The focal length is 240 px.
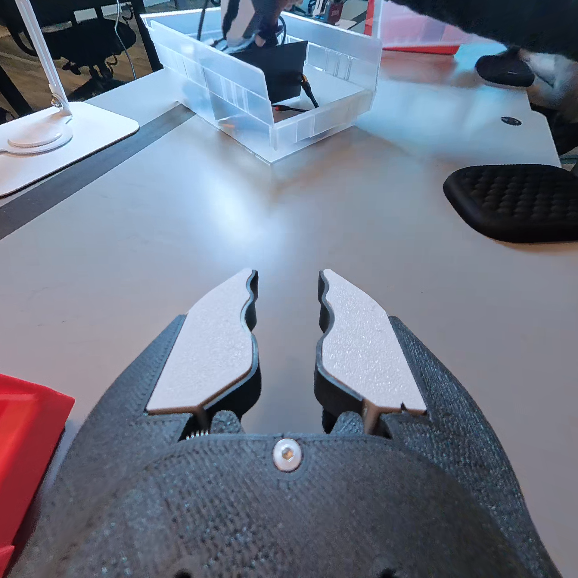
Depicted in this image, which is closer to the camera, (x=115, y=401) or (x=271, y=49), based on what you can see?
(x=115, y=401)

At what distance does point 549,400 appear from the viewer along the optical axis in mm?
179

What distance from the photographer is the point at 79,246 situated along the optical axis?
242mm

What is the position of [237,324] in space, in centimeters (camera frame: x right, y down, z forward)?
(-1.9, 1.3, 8.9)

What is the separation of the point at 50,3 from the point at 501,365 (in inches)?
100.33

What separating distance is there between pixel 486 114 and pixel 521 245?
358mm

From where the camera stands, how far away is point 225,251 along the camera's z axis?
0.247m

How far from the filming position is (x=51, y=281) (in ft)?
0.715

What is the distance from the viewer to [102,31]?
1.575 meters

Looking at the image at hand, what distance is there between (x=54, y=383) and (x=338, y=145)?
42.6 cm

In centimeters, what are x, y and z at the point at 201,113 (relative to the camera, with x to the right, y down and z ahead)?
(-14.1, -28.3, 39.0)

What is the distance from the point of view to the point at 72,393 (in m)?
0.169

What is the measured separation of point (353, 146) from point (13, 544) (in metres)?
0.495

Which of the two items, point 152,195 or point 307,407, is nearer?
point 307,407

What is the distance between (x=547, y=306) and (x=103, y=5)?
2525mm

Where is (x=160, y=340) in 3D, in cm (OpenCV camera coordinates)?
(-4.3, 1.7, 8.2)

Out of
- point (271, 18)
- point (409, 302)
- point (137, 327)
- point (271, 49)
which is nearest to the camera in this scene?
point (137, 327)

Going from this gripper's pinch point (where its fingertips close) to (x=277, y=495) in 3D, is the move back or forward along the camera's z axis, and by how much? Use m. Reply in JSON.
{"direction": "back", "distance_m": 0.100}

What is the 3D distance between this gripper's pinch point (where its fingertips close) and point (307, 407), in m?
0.097

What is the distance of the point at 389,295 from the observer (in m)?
0.225

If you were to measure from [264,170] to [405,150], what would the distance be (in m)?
0.224

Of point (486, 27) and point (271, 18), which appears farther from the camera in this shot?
point (271, 18)

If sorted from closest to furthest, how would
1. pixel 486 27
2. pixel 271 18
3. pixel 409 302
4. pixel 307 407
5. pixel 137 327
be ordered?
1. pixel 307 407
2. pixel 137 327
3. pixel 409 302
4. pixel 486 27
5. pixel 271 18

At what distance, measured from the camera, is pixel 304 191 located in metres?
0.307

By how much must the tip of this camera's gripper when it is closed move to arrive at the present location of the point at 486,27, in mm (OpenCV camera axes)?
(232, -297, 140)

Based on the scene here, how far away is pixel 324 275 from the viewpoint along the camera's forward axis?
0.119m

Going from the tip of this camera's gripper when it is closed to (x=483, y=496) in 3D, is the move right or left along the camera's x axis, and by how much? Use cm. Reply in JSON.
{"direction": "right", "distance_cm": 3.8}
